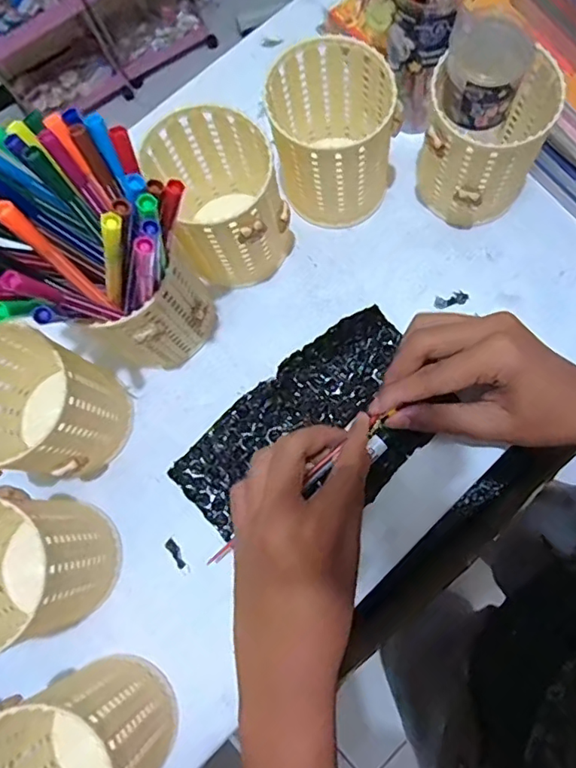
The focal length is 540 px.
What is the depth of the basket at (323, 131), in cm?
39.4
